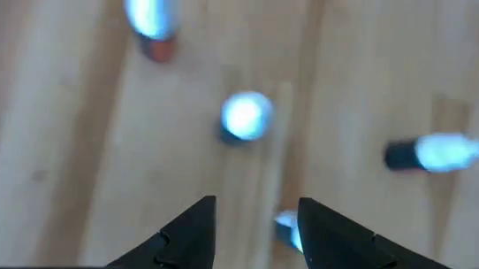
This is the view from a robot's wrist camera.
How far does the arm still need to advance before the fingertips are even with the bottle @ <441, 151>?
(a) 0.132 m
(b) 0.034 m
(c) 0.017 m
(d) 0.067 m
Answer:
(b) 0.034 m
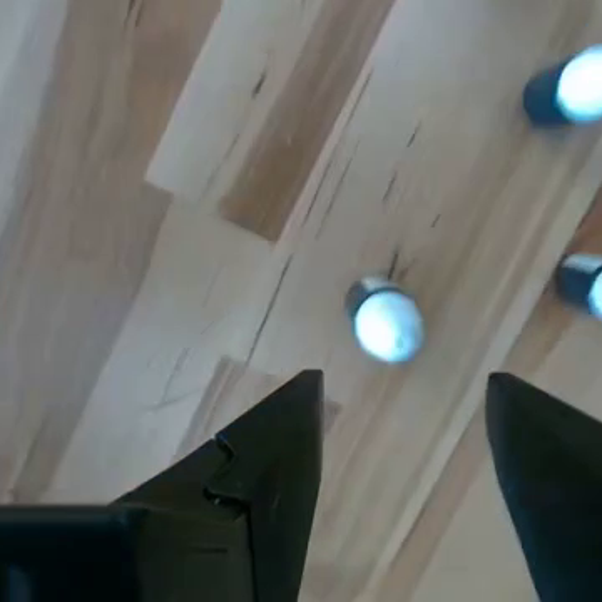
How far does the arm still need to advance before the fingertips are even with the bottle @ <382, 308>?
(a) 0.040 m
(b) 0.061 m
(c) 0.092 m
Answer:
(a) 0.040 m
